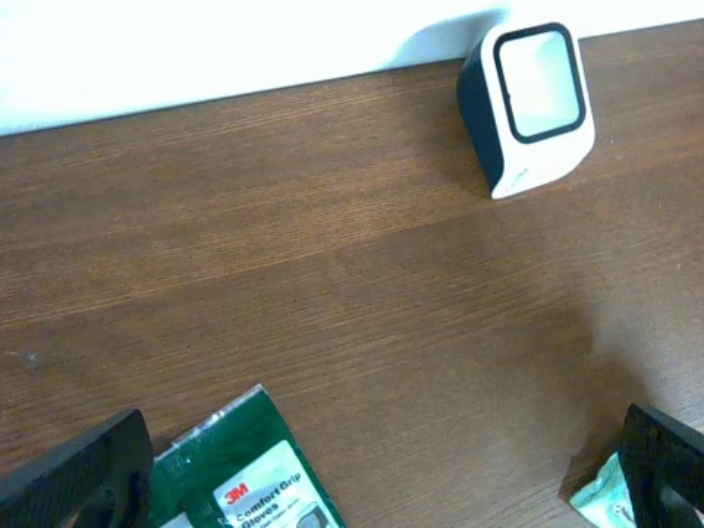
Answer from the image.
Please say distance from gripper finger tip until the green glove package. (in cm)
It's 29.2 cm.
